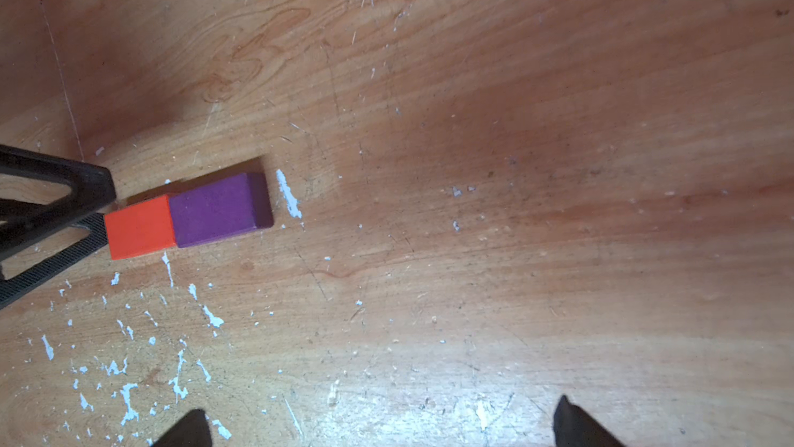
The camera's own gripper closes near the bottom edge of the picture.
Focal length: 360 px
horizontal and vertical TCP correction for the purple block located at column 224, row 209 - Left 0.09 m, up 0.01 m
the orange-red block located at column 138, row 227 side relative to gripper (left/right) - Left
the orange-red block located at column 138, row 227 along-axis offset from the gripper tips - 0.13 m
